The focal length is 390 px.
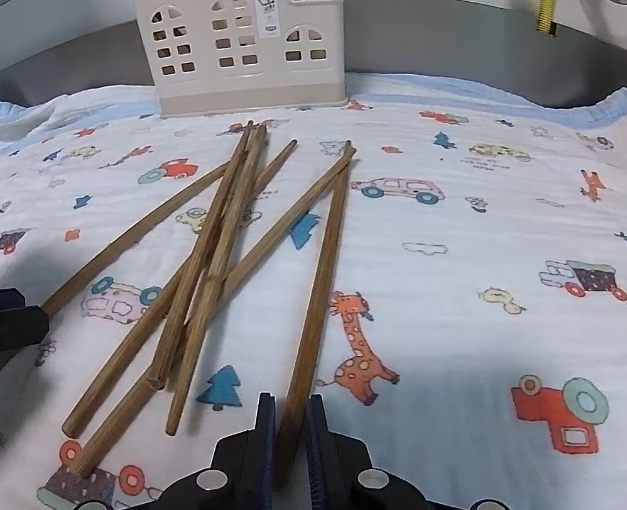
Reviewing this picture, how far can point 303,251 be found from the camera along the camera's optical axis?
0.190 metres

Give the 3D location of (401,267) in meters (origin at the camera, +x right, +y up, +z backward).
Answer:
(0.042, -0.005, -0.180)

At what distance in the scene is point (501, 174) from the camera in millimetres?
250

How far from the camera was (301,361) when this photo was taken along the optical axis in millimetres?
138

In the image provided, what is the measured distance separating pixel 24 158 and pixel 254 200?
339mm

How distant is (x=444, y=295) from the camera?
0.165 meters

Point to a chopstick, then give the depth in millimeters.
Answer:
(318,297), 162 millimeters

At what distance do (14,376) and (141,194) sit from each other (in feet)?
0.487

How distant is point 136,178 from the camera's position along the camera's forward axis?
0.264 meters

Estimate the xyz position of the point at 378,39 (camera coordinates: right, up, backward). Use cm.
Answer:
(7.8, 25.1, -39.4)

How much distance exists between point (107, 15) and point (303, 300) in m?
0.476

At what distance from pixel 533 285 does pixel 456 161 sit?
0.124m

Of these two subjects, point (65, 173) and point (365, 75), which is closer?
point (65, 173)

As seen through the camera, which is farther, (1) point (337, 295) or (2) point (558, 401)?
(1) point (337, 295)

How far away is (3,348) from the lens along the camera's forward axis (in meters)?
0.129

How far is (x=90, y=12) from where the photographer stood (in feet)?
1.225

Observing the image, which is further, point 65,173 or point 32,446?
point 65,173

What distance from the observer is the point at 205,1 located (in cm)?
28.2
